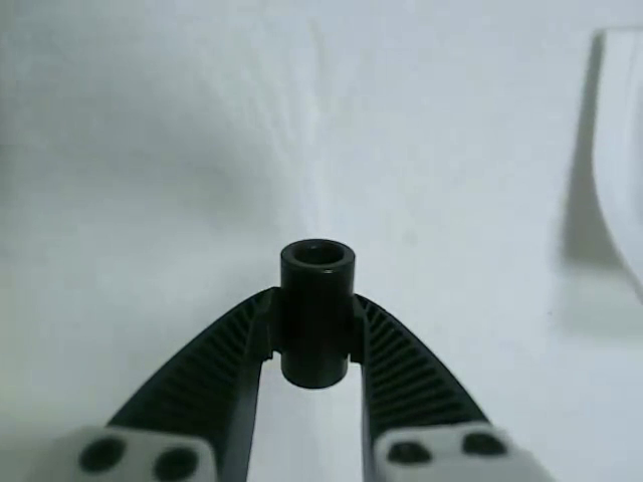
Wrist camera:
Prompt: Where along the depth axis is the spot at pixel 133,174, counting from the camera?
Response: Roughly 17.3 cm.

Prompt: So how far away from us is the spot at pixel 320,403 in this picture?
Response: Close to 20.4 cm.

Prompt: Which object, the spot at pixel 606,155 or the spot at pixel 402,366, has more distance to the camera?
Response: That's the spot at pixel 606,155.

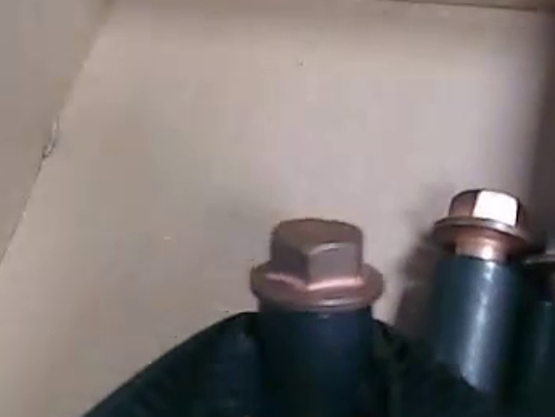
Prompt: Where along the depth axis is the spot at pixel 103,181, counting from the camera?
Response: Roughly 19.5 cm.

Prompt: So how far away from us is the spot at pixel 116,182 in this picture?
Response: Close to 19.4 cm.

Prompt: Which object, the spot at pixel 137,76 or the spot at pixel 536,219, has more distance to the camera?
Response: That's the spot at pixel 137,76.

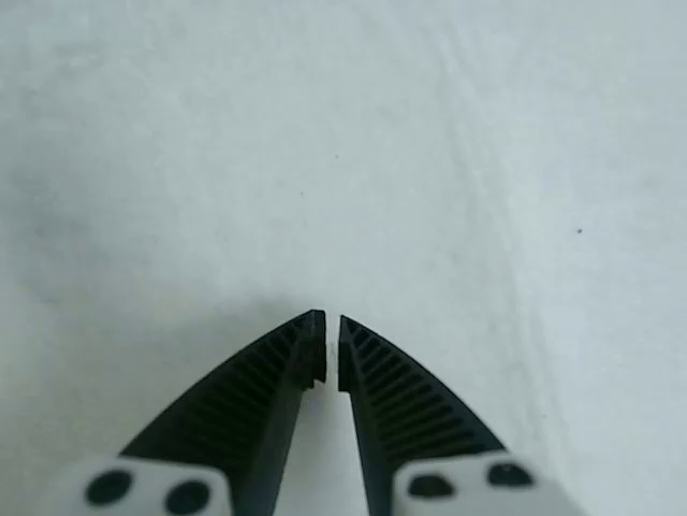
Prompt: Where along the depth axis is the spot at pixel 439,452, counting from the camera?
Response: Roughly 8.7 cm.

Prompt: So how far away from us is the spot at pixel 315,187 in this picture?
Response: Close to 17.6 cm.

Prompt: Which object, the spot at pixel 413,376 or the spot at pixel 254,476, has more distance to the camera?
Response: That's the spot at pixel 413,376.

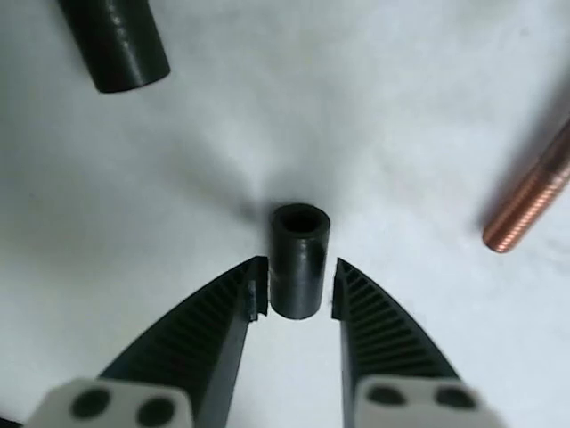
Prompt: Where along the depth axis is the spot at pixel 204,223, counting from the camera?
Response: Roughly 14.3 cm.

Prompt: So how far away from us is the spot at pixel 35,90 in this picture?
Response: Close to 11.7 cm.

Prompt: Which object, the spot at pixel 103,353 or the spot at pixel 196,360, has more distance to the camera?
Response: That's the spot at pixel 103,353.

